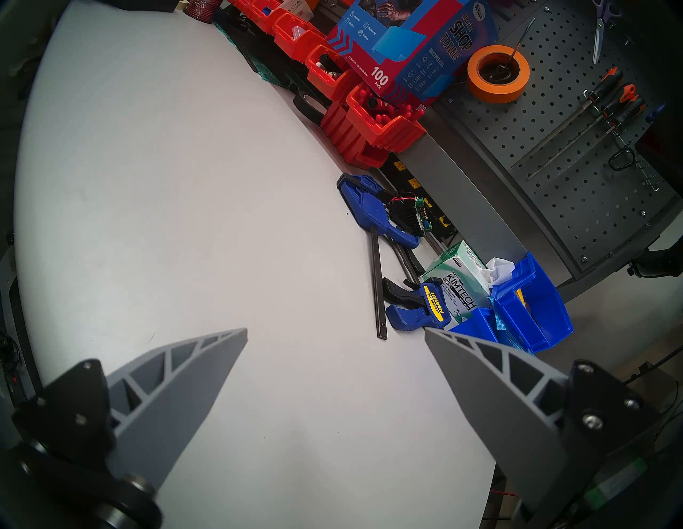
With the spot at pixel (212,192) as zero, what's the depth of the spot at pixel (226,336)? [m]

-0.163 meters

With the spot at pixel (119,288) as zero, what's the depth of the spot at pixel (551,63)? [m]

0.227 meters

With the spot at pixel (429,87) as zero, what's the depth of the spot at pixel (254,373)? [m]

-0.277 meters

